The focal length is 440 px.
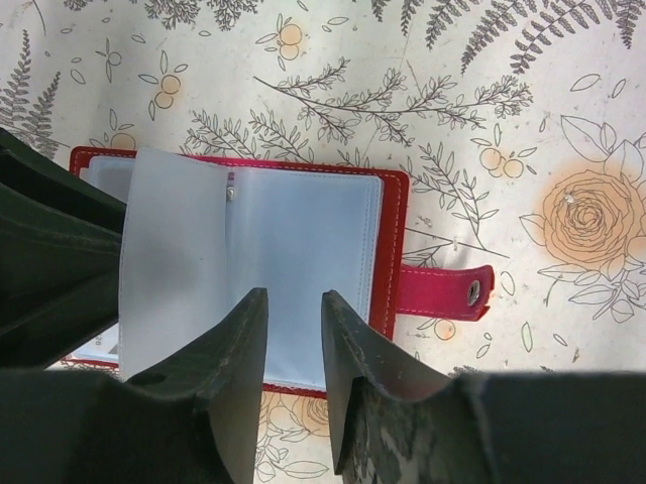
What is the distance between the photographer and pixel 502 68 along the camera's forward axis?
194mm

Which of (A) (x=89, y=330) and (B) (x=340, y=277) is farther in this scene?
(B) (x=340, y=277)

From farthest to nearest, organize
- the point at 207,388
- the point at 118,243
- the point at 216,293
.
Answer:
the point at 216,293 → the point at 118,243 → the point at 207,388

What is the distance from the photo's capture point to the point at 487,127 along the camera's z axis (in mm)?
194

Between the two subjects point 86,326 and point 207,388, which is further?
point 86,326

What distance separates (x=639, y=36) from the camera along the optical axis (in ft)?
0.62

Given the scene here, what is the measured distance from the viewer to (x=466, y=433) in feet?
0.11

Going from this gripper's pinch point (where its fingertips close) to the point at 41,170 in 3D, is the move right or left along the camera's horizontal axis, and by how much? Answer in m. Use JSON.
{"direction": "left", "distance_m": 0.081}

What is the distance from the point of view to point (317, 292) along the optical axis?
0.625ft

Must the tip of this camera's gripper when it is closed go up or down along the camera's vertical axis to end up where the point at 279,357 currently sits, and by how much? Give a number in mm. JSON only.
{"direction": "down", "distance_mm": 31}

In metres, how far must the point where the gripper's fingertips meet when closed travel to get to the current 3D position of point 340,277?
0.04

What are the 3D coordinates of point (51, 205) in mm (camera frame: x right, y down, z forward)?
(-92, -13, 142)

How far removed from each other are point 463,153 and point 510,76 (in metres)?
0.04

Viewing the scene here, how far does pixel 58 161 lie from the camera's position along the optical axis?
20.7 centimetres

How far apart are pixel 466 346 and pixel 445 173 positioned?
0.251 feet

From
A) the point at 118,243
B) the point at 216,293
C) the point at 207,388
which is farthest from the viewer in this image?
the point at 216,293

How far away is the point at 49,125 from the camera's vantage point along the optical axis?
0.21m

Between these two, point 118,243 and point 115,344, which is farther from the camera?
point 115,344

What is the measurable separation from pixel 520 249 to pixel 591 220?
1.25 inches

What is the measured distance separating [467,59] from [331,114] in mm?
63

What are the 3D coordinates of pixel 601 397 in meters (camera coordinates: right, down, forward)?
(0.021, 0.012, 0.034)

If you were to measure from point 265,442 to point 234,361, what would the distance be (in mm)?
136

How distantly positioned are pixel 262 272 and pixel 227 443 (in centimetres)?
12.5

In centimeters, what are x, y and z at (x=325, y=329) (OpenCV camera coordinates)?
(0.0, 2.6, 12.9)

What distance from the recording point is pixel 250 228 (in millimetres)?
190

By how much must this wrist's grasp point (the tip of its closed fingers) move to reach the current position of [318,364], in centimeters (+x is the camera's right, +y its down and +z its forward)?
(0.8, 3.4, 4.3)

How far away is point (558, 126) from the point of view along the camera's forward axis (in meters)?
0.19
